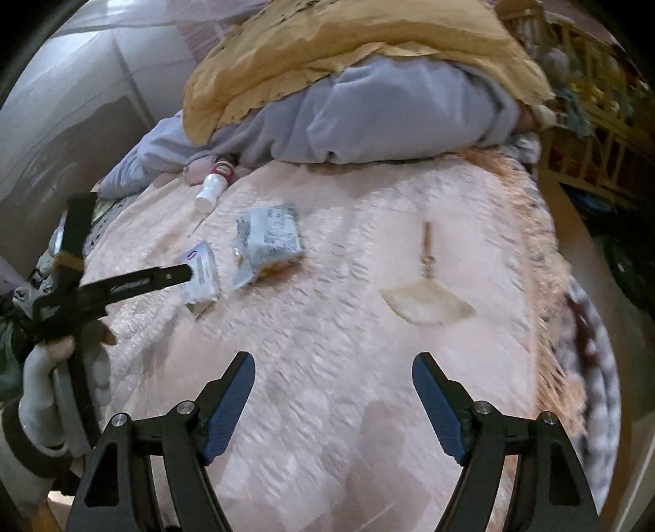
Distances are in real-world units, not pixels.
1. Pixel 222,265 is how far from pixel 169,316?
9.6 centimetres
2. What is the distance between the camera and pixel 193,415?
6.6 centimetres
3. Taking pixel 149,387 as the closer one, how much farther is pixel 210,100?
13.5 centimetres
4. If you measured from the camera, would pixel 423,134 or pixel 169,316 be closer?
pixel 423,134
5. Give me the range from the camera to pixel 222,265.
29.6 centimetres
